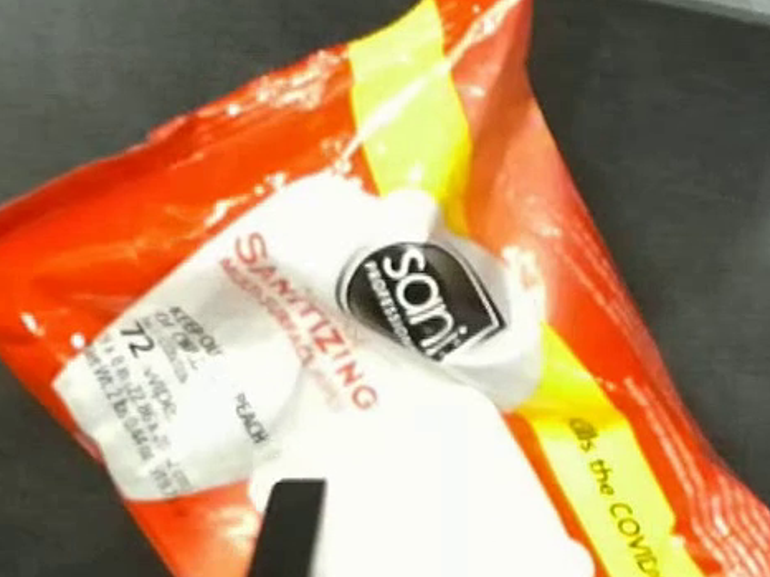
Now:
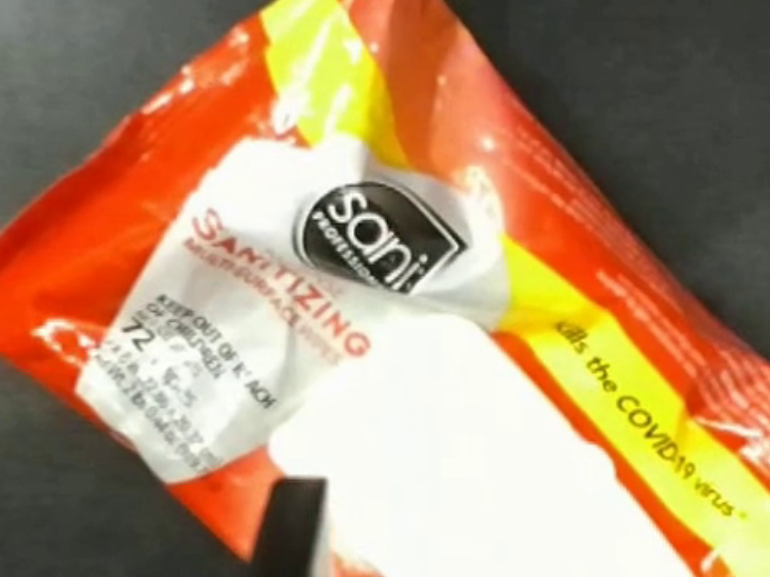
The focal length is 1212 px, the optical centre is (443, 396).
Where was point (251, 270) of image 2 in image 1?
[279, 301]
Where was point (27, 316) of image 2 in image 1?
[15, 295]
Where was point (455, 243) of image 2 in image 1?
[495, 321]
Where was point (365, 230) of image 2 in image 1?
[415, 291]
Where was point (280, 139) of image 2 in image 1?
[346, 179]
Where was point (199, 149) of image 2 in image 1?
[250, 167]
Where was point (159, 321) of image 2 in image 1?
[164, 332]
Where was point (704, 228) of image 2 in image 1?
[714, 350]
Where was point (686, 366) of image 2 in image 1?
[685, 485]
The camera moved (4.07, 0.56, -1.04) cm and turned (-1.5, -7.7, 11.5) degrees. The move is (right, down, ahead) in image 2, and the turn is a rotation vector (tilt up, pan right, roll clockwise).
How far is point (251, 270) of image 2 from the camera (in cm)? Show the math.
Match in image 1: (279, 301)
Lens distortion: small
With the camera's turn undone = (279, 301) rotated by (1.5, 7.7, -11.5) degrees = (423, 288)
Shift in x = 423 − 251 = 172 px
Pixels from centre = 423 − 443 = -20 px
Depth = (focal length × move right − pixels from centre × move ahead) / shift = (1212 × 4.07 − (-20) × (-1.04)) / 172 = (4932.84 − 20.8) / 172 = 4912.04 / 172 = 28.6 cm
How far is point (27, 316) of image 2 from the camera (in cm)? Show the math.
Match in image 1: (15, 295)
Lens distortion: small
With the camera's turn undone = (15, 295) rotated by (1.5, 7.7, -11.5) degrees = (175, 336)
Shift in x = 175 − 27 = 148 px
Pixels from centre = 175 − 443 = -268 px
Depth = (focal length × move right − pixels from centre × move ahead) / shift = (1212 × 4.07 − (-268) × (-1.04)) / 148 = (4932.84 − 278.72) / 148 = 4654.12 / 148 = 31.4 cm
